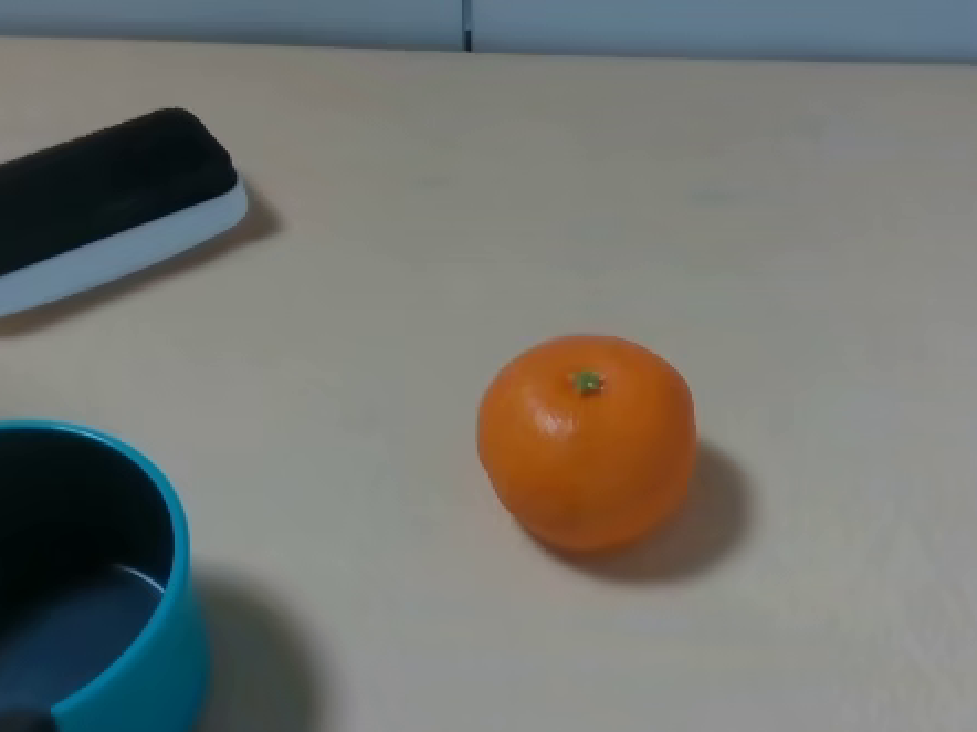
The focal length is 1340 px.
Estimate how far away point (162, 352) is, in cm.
49.7
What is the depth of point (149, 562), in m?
0.401
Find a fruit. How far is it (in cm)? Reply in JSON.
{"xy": [586, 436], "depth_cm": 39.3}
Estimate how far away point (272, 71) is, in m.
0.619
